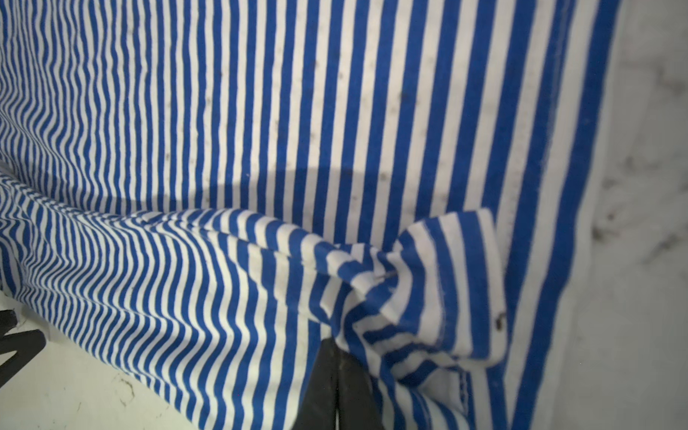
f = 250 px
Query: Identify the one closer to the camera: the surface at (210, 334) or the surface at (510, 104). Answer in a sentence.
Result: The surface at (510, 104) is nearer the lens.
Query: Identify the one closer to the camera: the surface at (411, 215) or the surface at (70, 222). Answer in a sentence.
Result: The surface at (411, 215) is nearer the lens.
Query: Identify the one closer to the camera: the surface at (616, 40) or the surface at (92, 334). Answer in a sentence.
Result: The surface at (616, 40) is nearer the lens.
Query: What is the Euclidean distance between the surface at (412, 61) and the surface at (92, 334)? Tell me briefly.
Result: Close to 0.249 m.
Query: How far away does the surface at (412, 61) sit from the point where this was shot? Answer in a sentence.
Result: The depth is 0.083 m.
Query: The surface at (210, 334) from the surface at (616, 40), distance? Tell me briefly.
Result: Roughly 0.185 m in a straight line.
